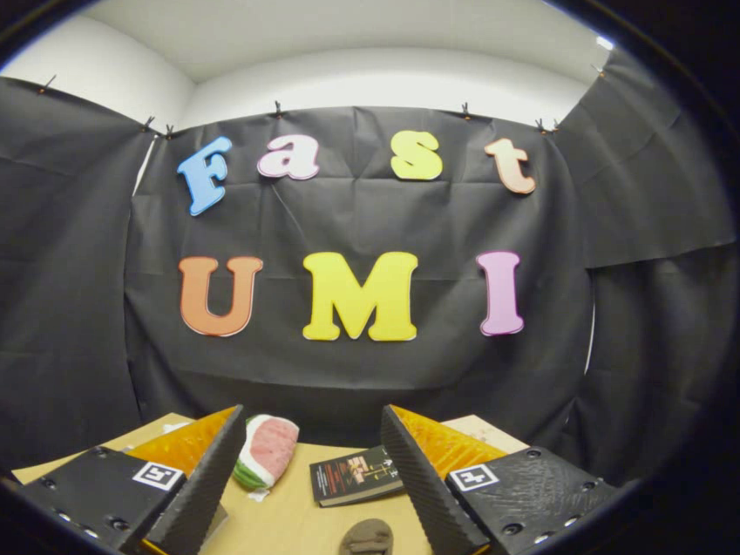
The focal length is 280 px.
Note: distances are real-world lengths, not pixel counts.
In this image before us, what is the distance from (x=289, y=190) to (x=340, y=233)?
10.39 inches

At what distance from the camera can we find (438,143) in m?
0.96

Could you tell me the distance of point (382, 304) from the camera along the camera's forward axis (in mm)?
864

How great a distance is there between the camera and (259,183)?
3.059 feet

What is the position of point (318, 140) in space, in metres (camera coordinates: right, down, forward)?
(-0.179, -0.616, 0.964)

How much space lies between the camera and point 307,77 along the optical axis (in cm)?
108.2

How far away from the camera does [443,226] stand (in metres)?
0.90

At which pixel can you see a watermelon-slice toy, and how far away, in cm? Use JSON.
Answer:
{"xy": [267, 450], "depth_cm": 47.2}

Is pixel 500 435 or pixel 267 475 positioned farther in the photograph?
pixel 500 435

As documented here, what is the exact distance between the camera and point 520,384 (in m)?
0.83

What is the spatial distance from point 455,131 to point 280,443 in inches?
52.81

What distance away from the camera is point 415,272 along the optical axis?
882mm

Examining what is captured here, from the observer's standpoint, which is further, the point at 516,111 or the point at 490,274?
the point at 516,111

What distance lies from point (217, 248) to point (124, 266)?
44.8 cm

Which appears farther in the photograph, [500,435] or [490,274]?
[490,274]

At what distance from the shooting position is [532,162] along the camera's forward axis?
0.94 metres

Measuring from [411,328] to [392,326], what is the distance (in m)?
0.06

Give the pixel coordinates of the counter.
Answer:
(293, 522)

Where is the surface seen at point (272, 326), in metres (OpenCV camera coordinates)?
(-0.308, 0.180, 0.848)

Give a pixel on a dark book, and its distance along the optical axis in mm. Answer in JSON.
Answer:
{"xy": [356, 476], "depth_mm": 458}
